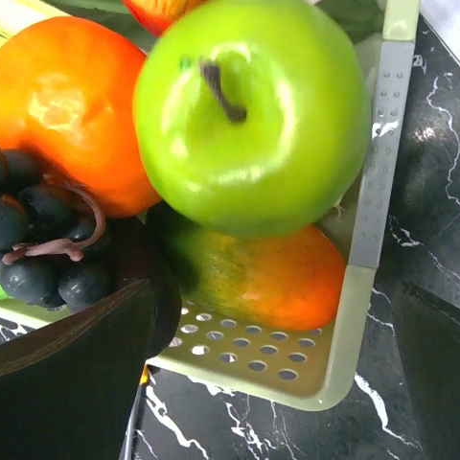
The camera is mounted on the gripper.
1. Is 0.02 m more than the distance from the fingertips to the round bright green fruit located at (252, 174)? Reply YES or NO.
NO
